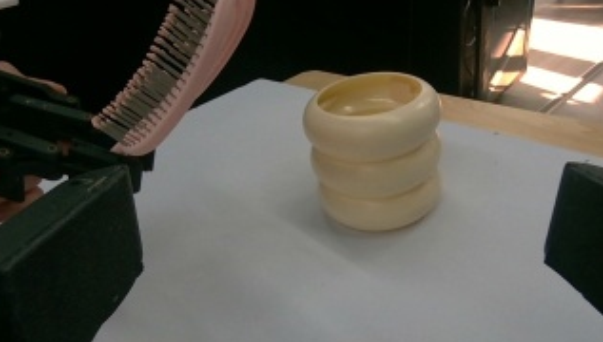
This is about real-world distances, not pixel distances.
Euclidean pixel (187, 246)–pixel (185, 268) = 2.9 cm.
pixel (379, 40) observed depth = 139.7 cm.
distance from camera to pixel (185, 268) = 33.1 cm.
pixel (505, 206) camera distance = 32.2 cm.
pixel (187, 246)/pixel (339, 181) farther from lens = Pixel (187, 246).
